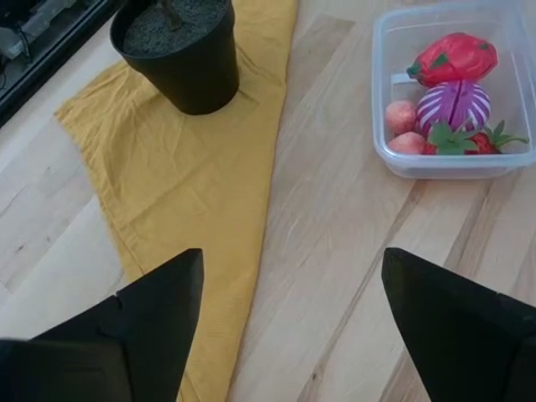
the black pot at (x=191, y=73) left/right from fingers = left 8 centimeters
TCP to the black pot along tool axis = 26 centimeters
the black pot up/down offset (gripper frame) = up 6 centimeters
